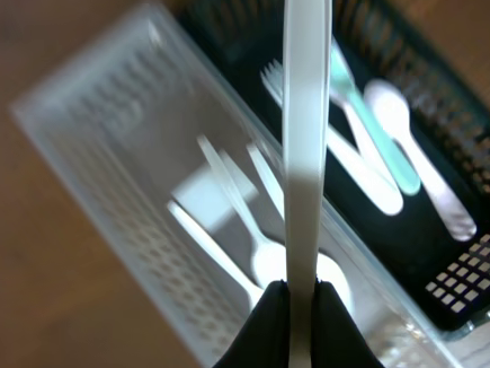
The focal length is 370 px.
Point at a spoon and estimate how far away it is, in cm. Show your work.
Pixel: (386, 102)
Edges: (374, 80), (469, 240)
Span in pixels = √((469 - 374)² + (240 - 80)²) = 186 px
Actual span ≈ 16.1 cm
Depth = focal length · actual span / span in pixels = 370 · 16.1 / 186 = 32.0 cm
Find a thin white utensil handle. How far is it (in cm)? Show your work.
Pixel: (221, 174)
Edges: (201, 137), (261, 244)
Span in pixels = √((261 - 201)² + (244 - 137)²) = 123 px
Actual span ≈ 11.0 cm
Depth = focal length · actual span / span in pixels = 370 · 11.0 / 123 = 33.1 cm
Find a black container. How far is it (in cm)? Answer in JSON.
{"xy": [471, 281], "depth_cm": 26.4}
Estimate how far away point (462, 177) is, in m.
0.316
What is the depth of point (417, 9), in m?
0.340
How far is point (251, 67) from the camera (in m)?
0.331
